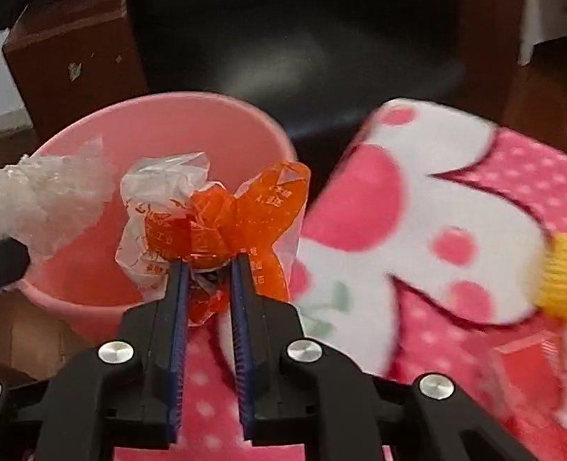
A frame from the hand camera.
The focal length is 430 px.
- What's the straight distance from pixel (x=57, y=232) over to pixel (x=314, y=40)? (in m) Format: JSON
- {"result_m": 0.720}
- I want to know how far pixel (x=103, y=91) is from pixel (x=460, y=229). (in m) Format: JSON
- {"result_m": 0.483}
- How far back from the lens is pixel (x=314, y=40)? (in m) Format: JSON
- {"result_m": 0.775}
- Is the camera closer to pixel (x=460, y=229) than to pixel (x=310, y=345)? Format: JSON
- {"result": false}
- i need the depth for pixel (x=103, y=91)
(in m) Format: JSON
- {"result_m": 0.531}
- From where this photo was taken, how far away is pixel (x=57, y=232)? (in m) Format: JSON
- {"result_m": 0.178}
